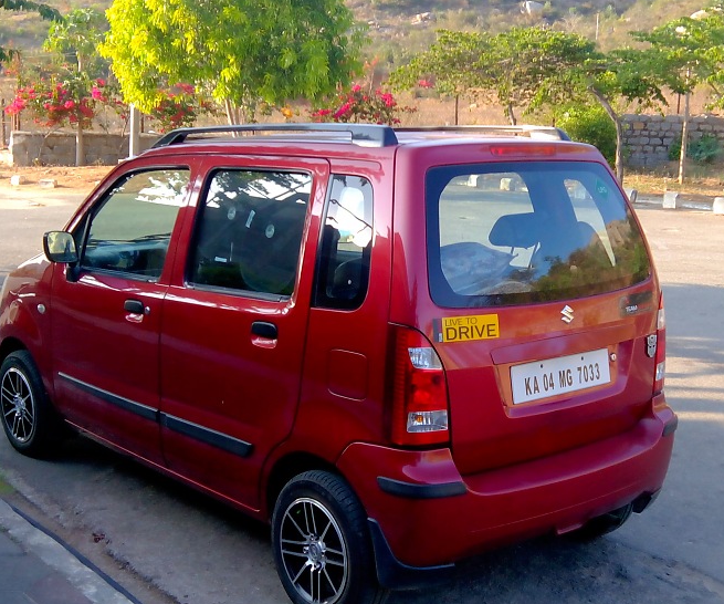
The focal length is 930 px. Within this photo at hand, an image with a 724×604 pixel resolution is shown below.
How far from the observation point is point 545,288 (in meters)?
3.55

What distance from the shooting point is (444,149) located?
11.2 feet

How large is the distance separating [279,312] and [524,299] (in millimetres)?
953

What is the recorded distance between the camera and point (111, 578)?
3996 millimetres

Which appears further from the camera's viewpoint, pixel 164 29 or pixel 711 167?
pixel 711 167

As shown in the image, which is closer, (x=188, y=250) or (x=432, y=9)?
(x=188, y=250)

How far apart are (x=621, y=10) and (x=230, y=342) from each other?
76.7 meters

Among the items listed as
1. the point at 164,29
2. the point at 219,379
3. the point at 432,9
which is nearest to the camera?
the point at 219,379

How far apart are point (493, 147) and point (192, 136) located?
1.80 meters

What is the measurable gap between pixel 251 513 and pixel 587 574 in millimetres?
1512

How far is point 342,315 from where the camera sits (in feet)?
11.2

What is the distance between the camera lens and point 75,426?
4.99m

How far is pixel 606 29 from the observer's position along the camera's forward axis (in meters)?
63.5

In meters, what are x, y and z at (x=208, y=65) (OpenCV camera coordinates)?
(-2.94, -4.52, 17.78)

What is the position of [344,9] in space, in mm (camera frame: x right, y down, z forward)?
(-351, -5811, 18461)

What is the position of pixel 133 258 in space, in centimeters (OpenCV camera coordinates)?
(-114, -22, 462)

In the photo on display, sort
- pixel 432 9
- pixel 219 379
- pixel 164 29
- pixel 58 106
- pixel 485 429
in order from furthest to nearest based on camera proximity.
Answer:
1. pixel 432 9
2. pixel 58 106
3. pixel 164 29
4. pixel 219 379
5. pixel 485 429

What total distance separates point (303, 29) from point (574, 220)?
1510 cm

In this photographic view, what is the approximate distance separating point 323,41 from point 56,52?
51.1 feet

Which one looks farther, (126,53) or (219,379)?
(126,53)

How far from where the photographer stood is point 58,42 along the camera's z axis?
27.6 meters

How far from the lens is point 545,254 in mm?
3673

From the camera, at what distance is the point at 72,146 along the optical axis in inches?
1149
